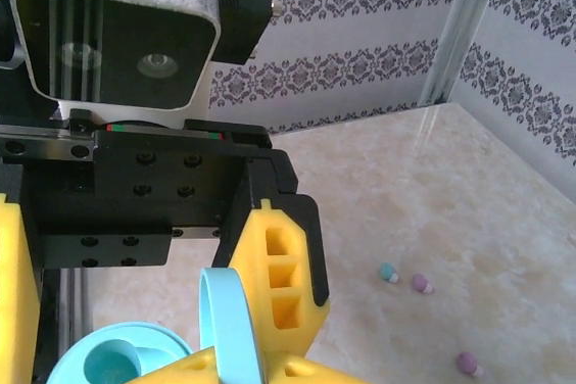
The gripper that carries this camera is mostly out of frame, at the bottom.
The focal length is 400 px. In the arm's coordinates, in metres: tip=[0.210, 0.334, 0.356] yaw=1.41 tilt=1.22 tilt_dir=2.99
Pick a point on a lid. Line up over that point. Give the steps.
Lid: pixel (225, 305)
Where the gripper would land: (252, 369)
Error right in the image ≈ -0.005 m
Error up in the image ≈ 0.004 m
Image right, in the arm's axes = (cos(yaw), sin(yaw)) = (cos(1.41), sin(1.41)) = (0.160, 0.987)
Image up, in the arm's axes = (-sin(yaw), cos(yaw)) = (-0.987, 0.160)
Move = error right × image right + error up × image up = -0.005 × (0.160, 0.987) + 0.004 × (-0.987, 0.160) = (-0.005, -0.004) m
Target = tip + move = (0.210, 0.334) + (-0.005, -0.004) = (0.205, 0.330) m
Distance to move = √((-0.005)² + (-0.004)²) = 0.006 m
Lined up already (within 0.02 m)? 0.006 < 0.02, so yes
